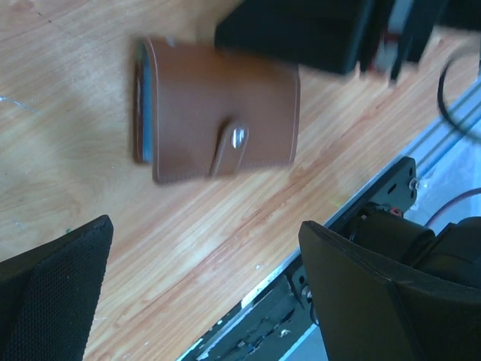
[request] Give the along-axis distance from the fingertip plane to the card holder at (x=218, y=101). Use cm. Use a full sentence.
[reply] Counting only the direction the gripper points, the card holder is ahead of the jaw tips by 8.2 centimeters.
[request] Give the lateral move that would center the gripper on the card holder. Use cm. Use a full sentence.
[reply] The lateral offset of the card holder from the gripper fingertips is 0.6 centimeters right.
